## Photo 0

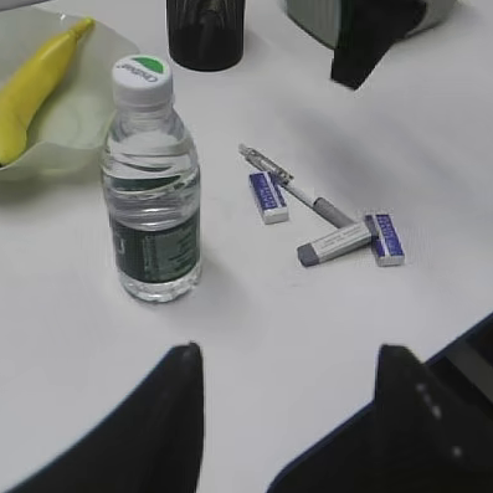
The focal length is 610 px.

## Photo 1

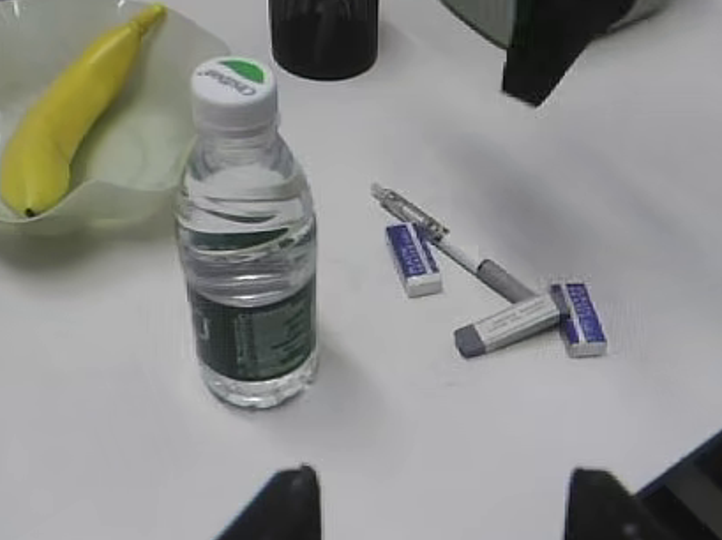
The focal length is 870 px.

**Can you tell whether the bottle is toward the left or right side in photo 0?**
left

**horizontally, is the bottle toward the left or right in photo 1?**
left

